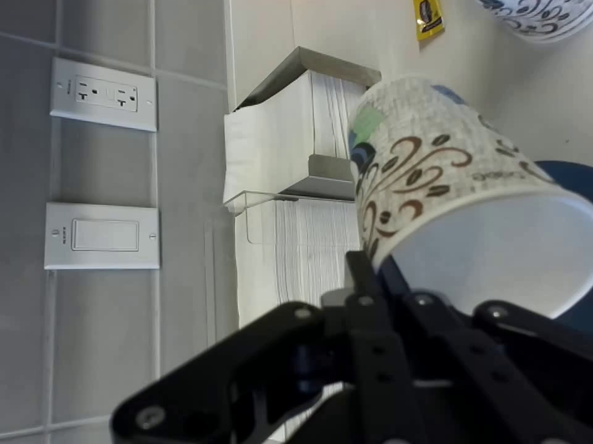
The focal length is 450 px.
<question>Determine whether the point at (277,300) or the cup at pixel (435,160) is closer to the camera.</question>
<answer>It's the cup at pixel (435,160).</answer>
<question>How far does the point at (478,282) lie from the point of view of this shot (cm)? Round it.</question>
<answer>The camera is 19 cm from the point at (478,282).</answer>
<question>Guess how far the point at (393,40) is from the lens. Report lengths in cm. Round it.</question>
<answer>It's roughly 52 cm from the lens.</answer>
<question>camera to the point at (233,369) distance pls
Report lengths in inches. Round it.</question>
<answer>About 4 in from the camera.</answer>
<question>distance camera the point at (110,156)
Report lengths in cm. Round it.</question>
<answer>It's roughly 53 cm from the lens.</answer>
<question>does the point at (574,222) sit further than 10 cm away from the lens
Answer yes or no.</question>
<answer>yes</answer>
